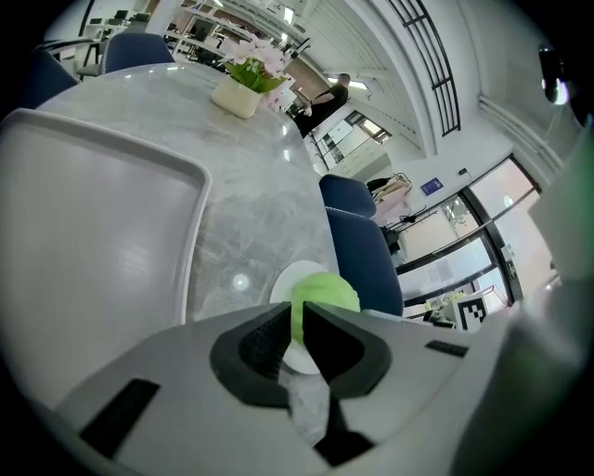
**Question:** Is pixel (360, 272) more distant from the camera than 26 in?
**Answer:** nope

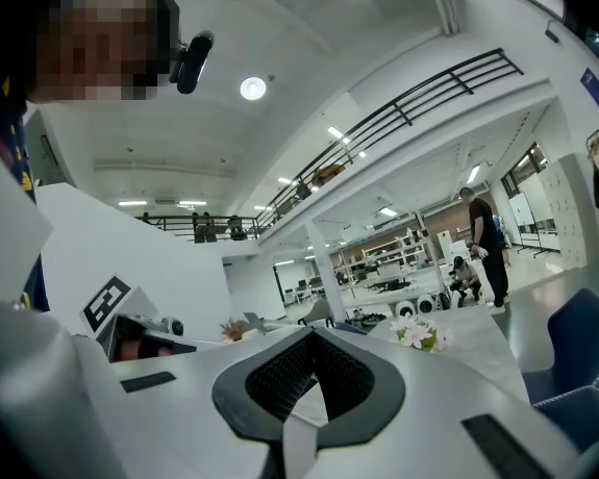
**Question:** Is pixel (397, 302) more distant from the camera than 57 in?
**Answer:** yep

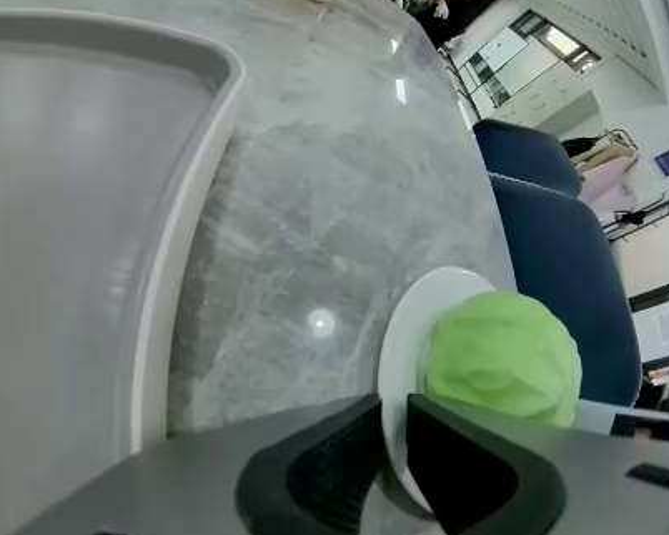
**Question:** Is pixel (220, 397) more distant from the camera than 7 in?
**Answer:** nope

